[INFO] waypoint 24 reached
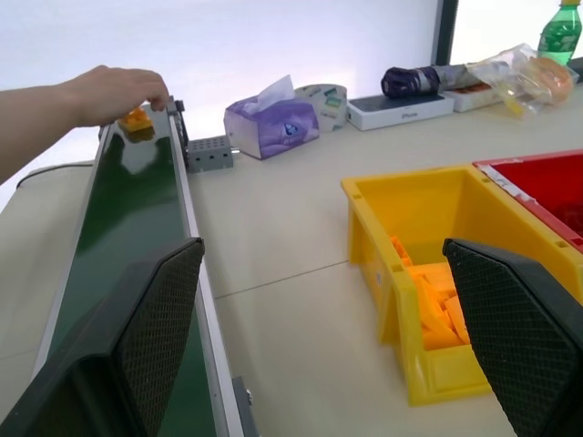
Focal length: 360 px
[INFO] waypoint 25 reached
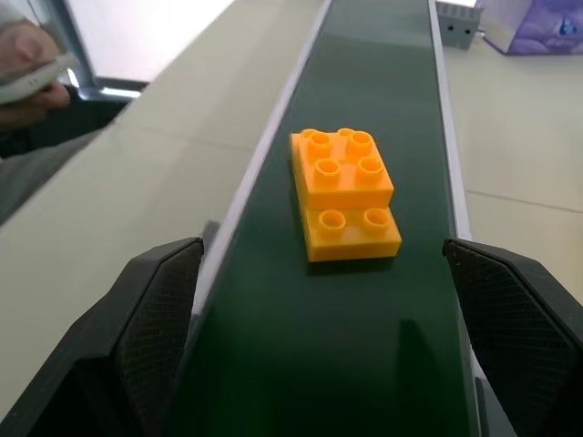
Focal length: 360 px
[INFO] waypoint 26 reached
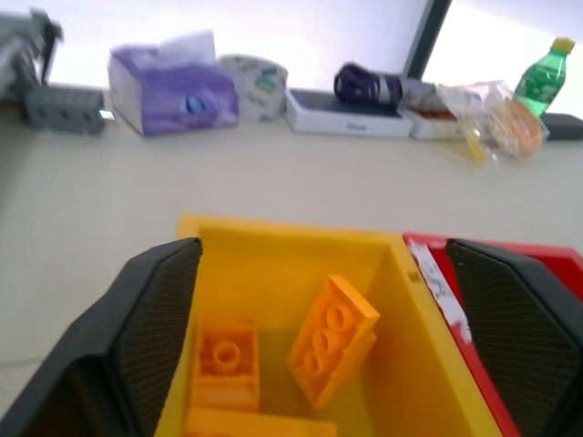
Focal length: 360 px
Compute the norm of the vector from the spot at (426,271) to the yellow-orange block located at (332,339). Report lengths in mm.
58 mm
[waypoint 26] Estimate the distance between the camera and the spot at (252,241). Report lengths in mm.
184 mm
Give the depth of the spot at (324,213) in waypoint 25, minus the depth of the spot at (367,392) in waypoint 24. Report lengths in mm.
-115 mm
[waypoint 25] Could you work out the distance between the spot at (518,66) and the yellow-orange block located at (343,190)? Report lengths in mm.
394 mm
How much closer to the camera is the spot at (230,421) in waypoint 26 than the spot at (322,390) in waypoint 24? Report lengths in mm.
87 mm
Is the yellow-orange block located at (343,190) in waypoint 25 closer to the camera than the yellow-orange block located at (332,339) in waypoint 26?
Yep
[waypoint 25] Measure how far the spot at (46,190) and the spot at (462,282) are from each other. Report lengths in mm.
242 mm
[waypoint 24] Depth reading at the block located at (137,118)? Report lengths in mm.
492 mm
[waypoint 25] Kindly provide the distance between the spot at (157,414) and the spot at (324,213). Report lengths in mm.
71 mm
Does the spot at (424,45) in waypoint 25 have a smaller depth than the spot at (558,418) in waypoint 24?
Nope
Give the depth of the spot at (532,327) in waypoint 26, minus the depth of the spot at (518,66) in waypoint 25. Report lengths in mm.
-323 mm
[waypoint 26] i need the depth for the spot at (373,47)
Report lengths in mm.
791 mm
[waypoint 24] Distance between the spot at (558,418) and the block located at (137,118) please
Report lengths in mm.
531 mm
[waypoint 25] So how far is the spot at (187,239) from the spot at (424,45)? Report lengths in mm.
228 mm
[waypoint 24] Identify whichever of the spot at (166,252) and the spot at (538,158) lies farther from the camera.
The spot at (538,158)
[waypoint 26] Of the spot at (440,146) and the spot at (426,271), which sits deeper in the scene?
The spot at (440,146)
